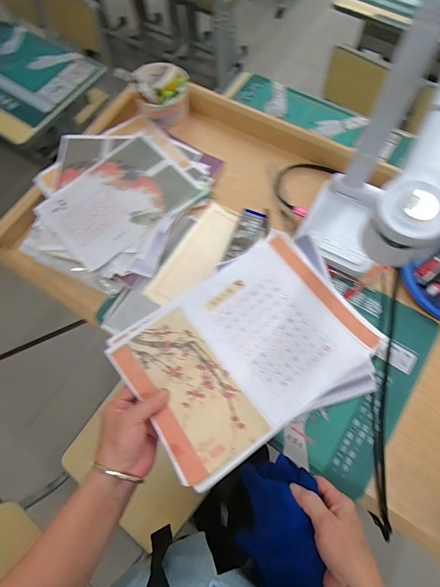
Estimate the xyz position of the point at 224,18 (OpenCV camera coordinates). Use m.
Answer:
(0.021, -1.331, 1.579)

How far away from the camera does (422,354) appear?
1.934 ft

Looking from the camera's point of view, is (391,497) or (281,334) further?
(391,497)

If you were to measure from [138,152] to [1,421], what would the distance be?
44.37 inches

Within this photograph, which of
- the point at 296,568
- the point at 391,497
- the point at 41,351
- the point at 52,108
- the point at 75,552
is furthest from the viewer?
the point at 41,351

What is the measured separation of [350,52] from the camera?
1.137 m

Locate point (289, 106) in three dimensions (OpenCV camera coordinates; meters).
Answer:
(0.225, -0.607, 1.058)

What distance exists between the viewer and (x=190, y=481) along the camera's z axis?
34.4 cm

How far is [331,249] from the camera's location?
62.6 cm

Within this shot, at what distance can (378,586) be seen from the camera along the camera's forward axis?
323 millimetres

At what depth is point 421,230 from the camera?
28.2 centimetres

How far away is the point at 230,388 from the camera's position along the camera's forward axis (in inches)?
16.30

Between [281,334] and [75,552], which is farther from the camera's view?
[281,334]

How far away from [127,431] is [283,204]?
1.804 feet

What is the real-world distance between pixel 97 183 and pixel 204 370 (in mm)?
496

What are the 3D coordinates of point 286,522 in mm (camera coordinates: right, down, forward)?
(79, 273, 389)

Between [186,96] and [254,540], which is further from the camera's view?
[186,96]

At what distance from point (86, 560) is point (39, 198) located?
65.7 cm

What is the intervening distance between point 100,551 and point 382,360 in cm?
50.7

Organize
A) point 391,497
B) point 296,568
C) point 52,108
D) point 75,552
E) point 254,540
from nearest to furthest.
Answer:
point 75,552 → point 296,568 → point 254,540 → point 391,497 → point 52,108

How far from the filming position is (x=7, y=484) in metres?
1.179

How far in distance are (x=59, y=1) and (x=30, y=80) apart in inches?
18.19

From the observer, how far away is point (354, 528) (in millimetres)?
355
